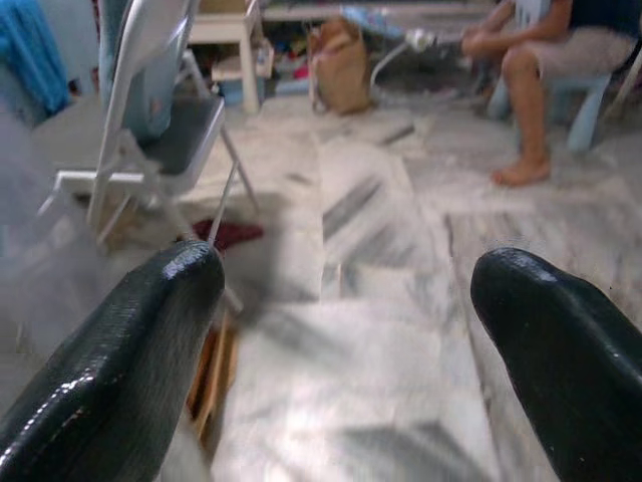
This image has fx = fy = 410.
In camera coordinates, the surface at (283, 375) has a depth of 899 mm.
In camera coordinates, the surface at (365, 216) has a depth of 1275 mm.
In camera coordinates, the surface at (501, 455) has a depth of 773 mm.
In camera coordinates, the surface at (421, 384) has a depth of 876 mm.
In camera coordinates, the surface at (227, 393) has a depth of 873 mm.
